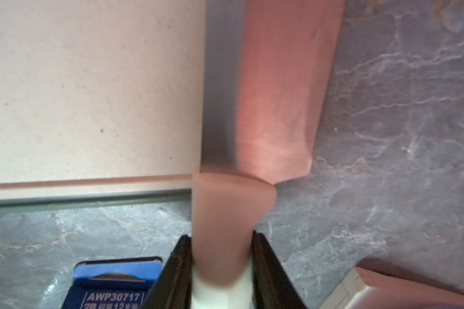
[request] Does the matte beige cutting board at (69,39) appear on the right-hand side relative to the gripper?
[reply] No
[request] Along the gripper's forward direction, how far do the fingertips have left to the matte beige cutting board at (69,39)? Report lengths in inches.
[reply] 0.3 in
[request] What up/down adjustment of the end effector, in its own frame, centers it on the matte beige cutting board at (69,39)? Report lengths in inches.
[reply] 3.3 in up
